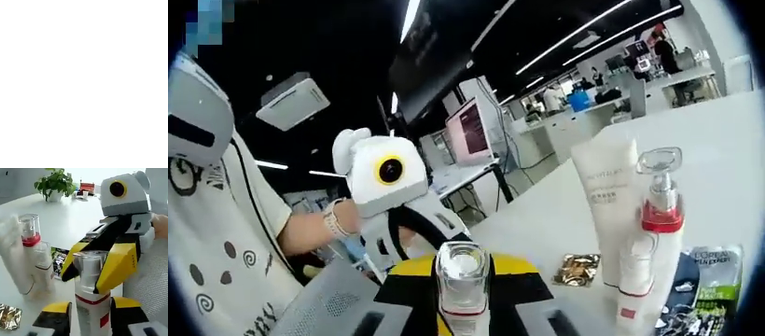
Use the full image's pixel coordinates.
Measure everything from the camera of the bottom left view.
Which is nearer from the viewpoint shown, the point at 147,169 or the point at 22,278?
the point at 22,278

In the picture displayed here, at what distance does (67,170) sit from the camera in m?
2.001

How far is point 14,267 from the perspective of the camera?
155 millimetres

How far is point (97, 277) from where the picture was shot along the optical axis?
0.086m

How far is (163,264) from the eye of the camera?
0.703 ft

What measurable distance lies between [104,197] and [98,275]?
0.415 feet

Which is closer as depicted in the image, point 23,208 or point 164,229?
point 164,229

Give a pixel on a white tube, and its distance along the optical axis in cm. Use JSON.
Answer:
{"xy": [12, 252], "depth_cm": 14.5}

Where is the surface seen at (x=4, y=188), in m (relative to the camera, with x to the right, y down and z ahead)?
(-2.319, -1.776, 2.307)

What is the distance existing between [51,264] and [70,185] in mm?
912

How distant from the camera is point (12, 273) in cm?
15.8

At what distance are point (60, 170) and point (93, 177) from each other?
141.6cm

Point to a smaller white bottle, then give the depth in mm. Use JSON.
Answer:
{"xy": [42, 268], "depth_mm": 198}

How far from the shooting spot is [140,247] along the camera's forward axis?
10.6cm

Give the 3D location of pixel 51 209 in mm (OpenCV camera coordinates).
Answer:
(-234, -299, 752)

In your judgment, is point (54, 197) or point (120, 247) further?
point (54, 197)

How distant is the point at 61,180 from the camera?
0.820m

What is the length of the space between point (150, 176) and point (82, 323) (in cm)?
257.5

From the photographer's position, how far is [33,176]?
2103 millimetres
